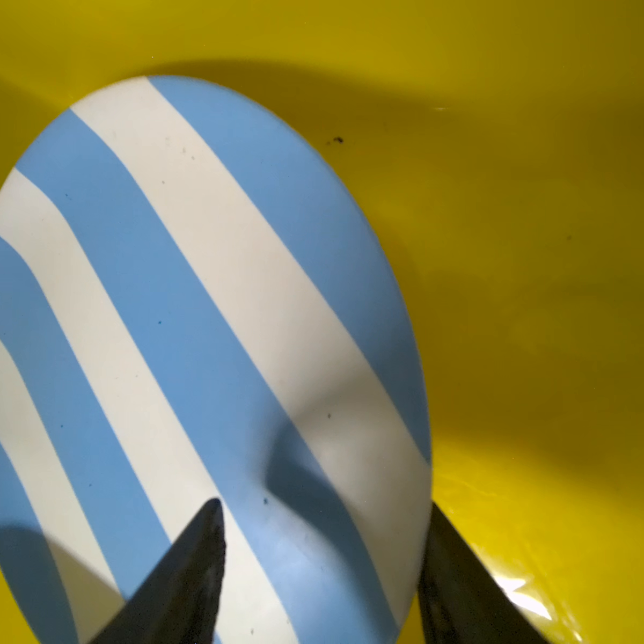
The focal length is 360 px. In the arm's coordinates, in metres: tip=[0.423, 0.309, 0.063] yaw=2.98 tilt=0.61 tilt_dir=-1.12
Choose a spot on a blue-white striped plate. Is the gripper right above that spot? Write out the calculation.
Blue-white striped plate: at (187, 334)
Going straight down, the gripper lands at: (318, 519)
Gap right in the picture ~ -0.044 m
Gap up in the picture ~ 0.046 m
Picture right, in the arm's axes = (cos(yaw), sin(yaw)) = (cos(2.98), sin(2.98)) = (-0.987, 0.161)
Picture up, in the arm's axes = (-sin(yaw), cos(yaw)) = (-0.161, -0.987)
Move = gap right * picture right + gap up * picture up = -0.044 * (-0.987, 0.161) + 0.046 * (-0.161, -0.987) = (0.036, -0.052) m
Goal = tip + move = (0.423, 0.309) + (0.036, -0.052) = (0.459, 0.257) m
Length of the move = sqrt(0.036**2 + (-0.052)**2) = 0.063 m
Lined up (within 0.02 m)? 0.063 >= 0.02, so no
